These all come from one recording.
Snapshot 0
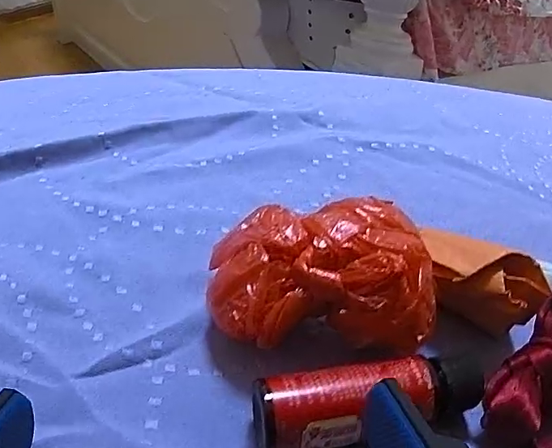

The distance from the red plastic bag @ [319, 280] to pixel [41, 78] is 28 centimeters.
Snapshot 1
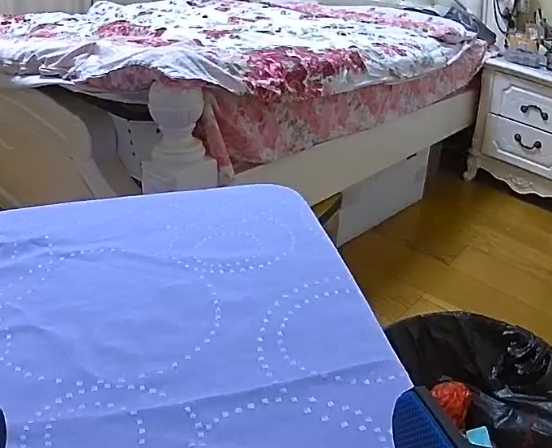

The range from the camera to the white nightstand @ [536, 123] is 183 centimeters.
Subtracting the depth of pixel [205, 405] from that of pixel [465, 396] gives 23 centimeters.
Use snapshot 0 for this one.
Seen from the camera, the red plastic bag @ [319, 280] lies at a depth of 15 centimeters.
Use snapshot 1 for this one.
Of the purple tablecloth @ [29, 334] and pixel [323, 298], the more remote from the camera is pixel [323, 298].
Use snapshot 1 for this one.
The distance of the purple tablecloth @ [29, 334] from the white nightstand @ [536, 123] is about 204 centimeters.
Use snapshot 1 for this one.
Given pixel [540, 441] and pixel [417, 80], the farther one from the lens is pixel [417, 80].
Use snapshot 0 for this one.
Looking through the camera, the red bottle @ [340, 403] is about 13 centimeters away.
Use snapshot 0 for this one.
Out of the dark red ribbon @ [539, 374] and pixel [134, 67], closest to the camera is the dark red ribbon @ [539, 374].
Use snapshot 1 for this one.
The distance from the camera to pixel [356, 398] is 27 centimeters.
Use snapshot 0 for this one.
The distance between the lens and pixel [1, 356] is 15 centimeters.
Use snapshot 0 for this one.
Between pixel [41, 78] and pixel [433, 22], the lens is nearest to pixel [41, 78].
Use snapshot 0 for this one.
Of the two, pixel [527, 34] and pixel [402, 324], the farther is pixel [527, 34].
